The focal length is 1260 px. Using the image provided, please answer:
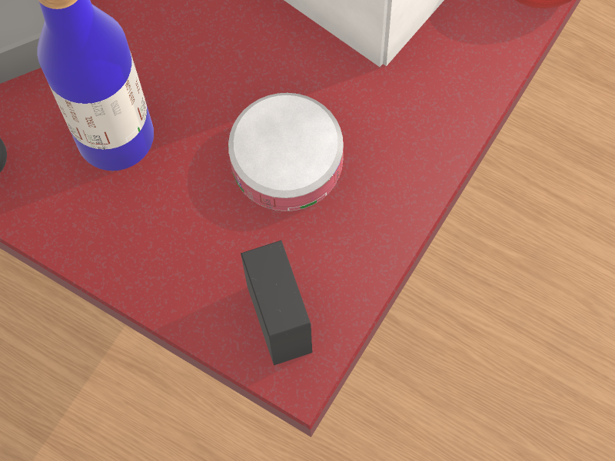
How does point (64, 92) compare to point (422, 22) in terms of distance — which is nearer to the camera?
point (64, 92)

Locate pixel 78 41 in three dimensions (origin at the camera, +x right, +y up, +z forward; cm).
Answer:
(-14.6, 12.0, 80.4)

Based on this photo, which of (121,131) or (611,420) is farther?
(611,420)

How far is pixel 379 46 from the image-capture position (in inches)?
37.84

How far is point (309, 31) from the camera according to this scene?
1.002 metres

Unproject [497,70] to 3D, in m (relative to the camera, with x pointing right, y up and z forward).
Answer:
(0.149, 0.125, 0.987)

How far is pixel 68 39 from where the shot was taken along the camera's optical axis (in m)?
0.801

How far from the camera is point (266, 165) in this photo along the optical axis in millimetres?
924

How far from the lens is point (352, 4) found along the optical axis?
93.5cm

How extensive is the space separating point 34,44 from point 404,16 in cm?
28.1

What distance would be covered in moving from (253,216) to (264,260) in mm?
99

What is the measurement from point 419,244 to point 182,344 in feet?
0.621

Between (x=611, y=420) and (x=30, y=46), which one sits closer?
(x=30, y=46)

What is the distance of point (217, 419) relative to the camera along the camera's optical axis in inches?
62.51

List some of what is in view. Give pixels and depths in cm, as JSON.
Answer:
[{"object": "box", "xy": [277, 302], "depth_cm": 84.5}]

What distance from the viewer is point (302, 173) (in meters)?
0.921

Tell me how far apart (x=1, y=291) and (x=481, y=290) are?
626 millimetres

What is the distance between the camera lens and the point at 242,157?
927 millimetres
